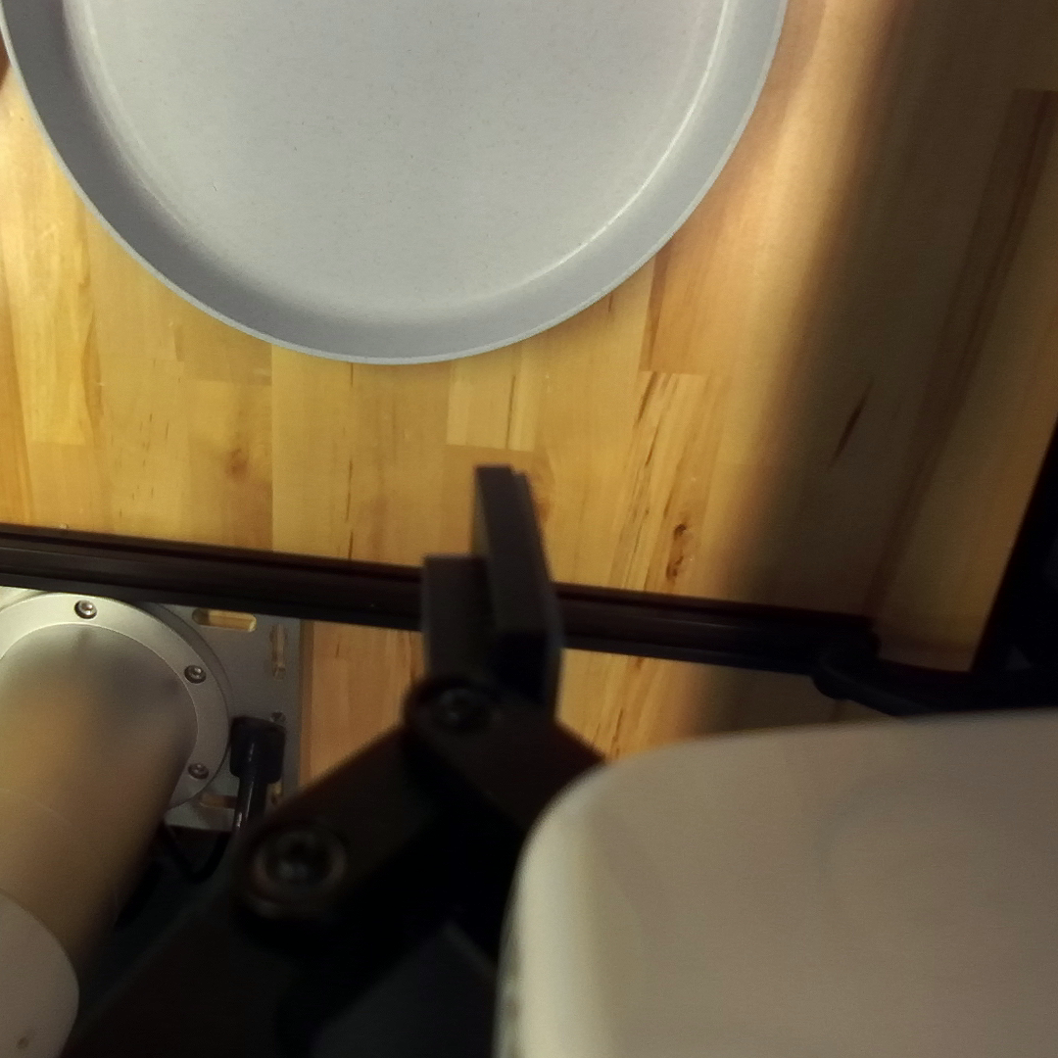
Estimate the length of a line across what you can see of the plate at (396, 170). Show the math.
Actual size ≈ 21.5 cm
Edge pixels: (75, 181), (711, 181)
Size in pixels = 711 - 75 = 636 px
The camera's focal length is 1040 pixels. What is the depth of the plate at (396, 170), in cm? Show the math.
Depth = focal length · actual size / size in pixels = 1040 · 21.5 / 636 = 35.2 cm
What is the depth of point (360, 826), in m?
0.097
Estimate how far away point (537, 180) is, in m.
0.362
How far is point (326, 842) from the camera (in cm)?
9.4
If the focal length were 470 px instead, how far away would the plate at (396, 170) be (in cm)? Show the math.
Depth = focal length · actual size / size in pixels = 470 · 21.5 / 636 = 15.9 cm
